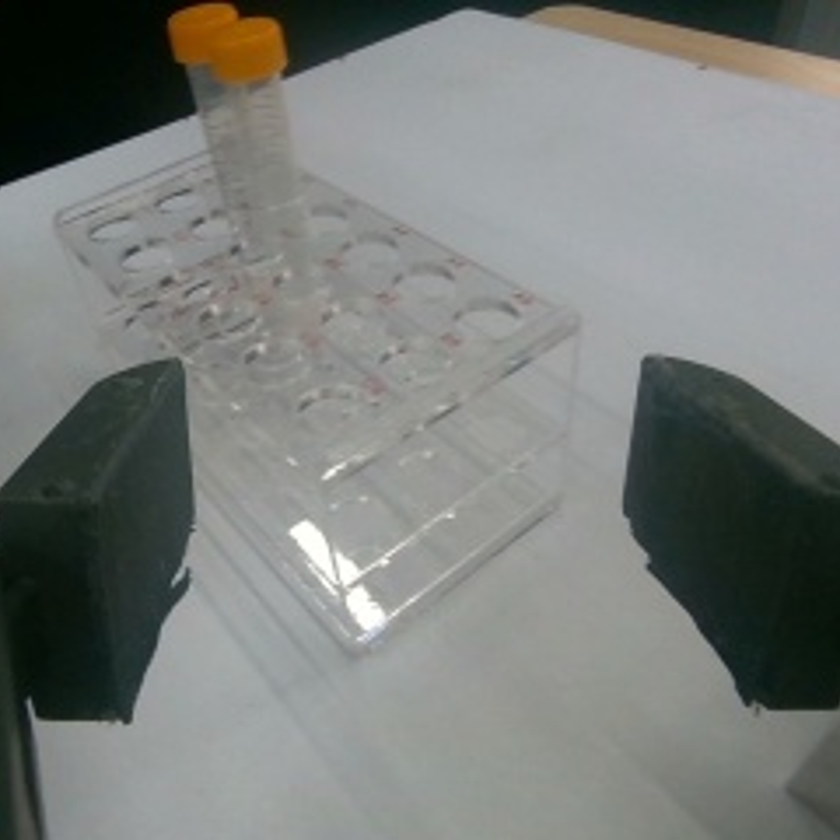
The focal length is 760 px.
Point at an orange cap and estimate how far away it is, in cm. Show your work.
Pixel: (250, 57)
Endpoints: (211, 50), (285, 50)
Span in pixels = 285 − 211 = 74 px
True span ≈ 2.0 cm
Distance = focal length × true span / span in pixels = 760 × 2.0 / 74 = 20.5 cm
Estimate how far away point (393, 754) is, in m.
0.18
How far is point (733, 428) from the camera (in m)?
0.08
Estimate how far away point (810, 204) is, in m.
0.34
